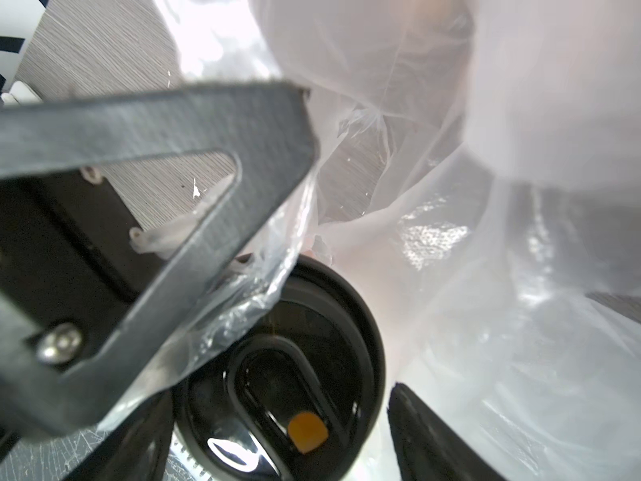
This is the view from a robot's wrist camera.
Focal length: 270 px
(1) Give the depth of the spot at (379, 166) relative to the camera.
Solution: Maybe 265 millimeters.
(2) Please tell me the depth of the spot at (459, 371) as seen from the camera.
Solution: The camera is 259 millimeters from the spot at (459, 371).
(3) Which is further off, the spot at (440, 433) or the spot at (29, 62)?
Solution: The spot at (29, 62).
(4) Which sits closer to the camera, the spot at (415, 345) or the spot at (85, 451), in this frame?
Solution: The spot at (415, 345) is closest.
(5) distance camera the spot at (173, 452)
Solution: Roughly 291 millimeters from the viewpoint.
